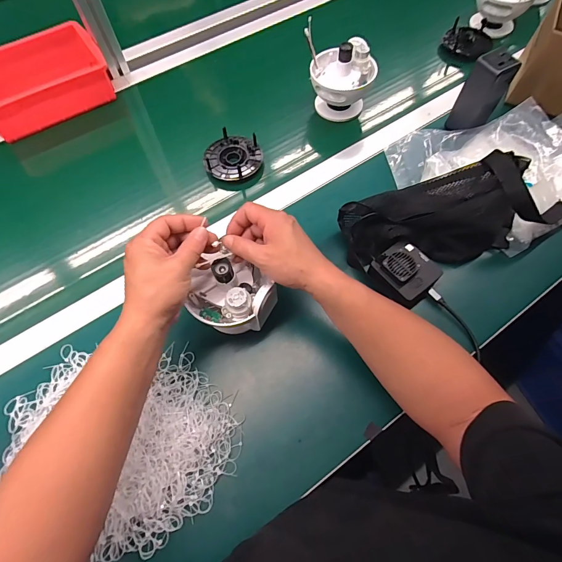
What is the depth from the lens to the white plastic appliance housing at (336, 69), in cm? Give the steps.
Edge pixels: (310, 16), (324, 119)
True size parallel to the image plane ≈ 18.7 cm
Size in pixels = √((324 − 310)² + (119 − 16)²) = 104 px
Focal length ≈ 340 px
Distance = focal length × true size / size in pixels = 340 × 18.7 / 104 = 61.1 cm
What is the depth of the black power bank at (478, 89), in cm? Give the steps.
Edge pixels: (503, 47), (459, 130)
True size parallel to the image plane ≈ 15.3 cm
Size in pixels = √((503 − 459)² + (130 − 47)²) = 94 px
Distance = focal length × true size / size in pixels = 340 × 15.3 / 94 = 55.3 cm
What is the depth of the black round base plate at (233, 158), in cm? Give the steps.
Edge pixels: (203, 155), (263, 155)
True size parallel to the image plane ≈ 10.6 cm
Size in pixels = 263 − 203 = 60 px
Distance = focal length × true size / size in pixels = 340 × 10.6 / 60 = 60.1 cm
